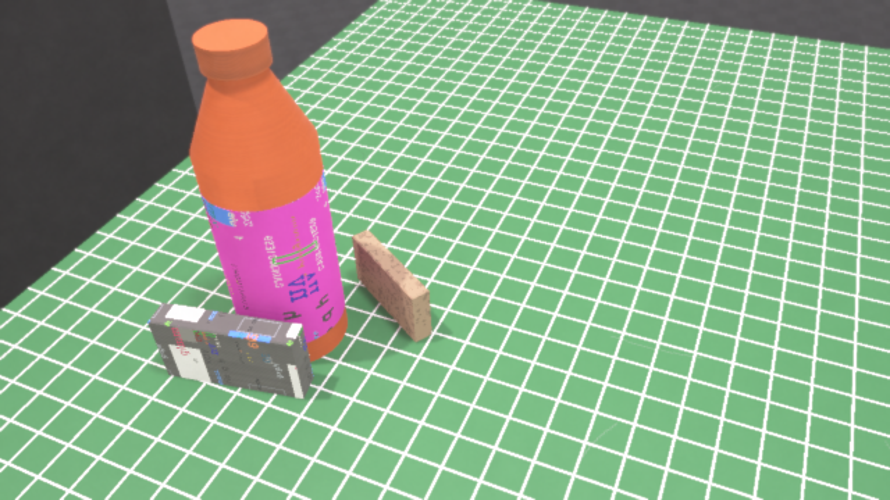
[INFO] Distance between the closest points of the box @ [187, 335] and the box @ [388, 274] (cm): 5.6 cm
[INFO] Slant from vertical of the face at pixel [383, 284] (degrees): 0 degrees
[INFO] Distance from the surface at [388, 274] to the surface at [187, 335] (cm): 10.5 cm
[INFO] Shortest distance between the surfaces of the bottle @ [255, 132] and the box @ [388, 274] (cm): 1.8 cm
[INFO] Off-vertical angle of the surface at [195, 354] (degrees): 0 degrees
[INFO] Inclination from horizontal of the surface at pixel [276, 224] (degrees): 90 degrees
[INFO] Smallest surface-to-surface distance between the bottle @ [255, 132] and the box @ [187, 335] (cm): 0.4 cm
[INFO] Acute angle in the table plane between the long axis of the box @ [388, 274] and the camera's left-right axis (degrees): 55 degrees
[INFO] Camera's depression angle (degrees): 40 degrees
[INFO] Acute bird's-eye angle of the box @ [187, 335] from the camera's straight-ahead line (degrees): 75 degrees
